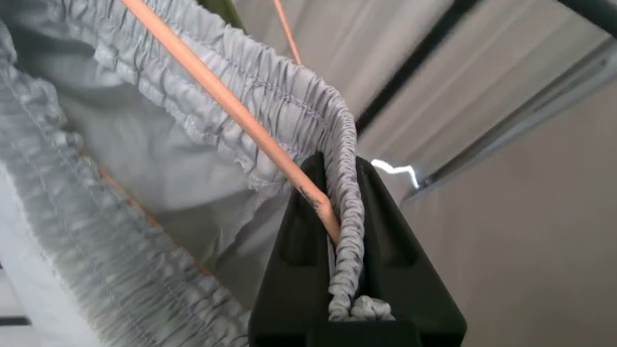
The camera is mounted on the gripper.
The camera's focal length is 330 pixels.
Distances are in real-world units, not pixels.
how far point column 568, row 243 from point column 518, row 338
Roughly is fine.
About 15 inches.
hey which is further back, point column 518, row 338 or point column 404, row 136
Point column 404, row 136.
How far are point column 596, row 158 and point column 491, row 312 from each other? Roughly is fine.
About 25 inches.
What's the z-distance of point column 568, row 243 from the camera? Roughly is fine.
About 42 inches.
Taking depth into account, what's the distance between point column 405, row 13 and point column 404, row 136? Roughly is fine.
About 25 inches.
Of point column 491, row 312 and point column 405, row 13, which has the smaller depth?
Point column 405, row 13.
